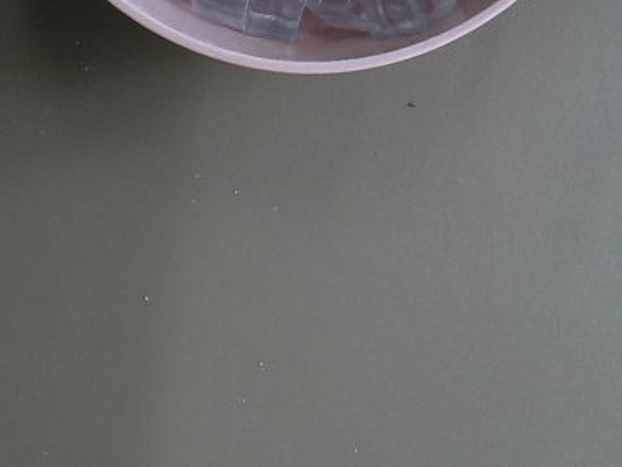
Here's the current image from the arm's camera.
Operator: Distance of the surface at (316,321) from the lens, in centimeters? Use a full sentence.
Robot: Measured from the camera, the surface at (316,321) is 34.6 centimetres away.
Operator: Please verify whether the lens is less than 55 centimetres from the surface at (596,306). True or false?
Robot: True.
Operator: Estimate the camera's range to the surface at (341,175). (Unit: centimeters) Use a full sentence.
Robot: The camera's distance to the surface at (341,175) comes out to 33.7 centimetres.
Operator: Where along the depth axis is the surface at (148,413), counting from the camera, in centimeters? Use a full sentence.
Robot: The camera sees the surface at (148,413) at a depth of 34.8 centimetres.
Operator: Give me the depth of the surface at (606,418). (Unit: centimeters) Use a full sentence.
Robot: Measured from the camera, the surface at (606,418) is 35.9 centimetres away.
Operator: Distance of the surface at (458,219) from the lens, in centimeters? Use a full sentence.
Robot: The camera's distance to the surface at (458,219) comes out to 34.3 centimetres.
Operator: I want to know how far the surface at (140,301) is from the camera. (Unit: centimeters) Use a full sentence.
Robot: The depth at the surface at (140,301) is 34.0 centimetres.
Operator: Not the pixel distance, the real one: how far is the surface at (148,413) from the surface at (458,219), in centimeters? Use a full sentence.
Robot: The surface at (458,219) lies at a distance from the surface at (148,413) of about 16.6 centimetres.
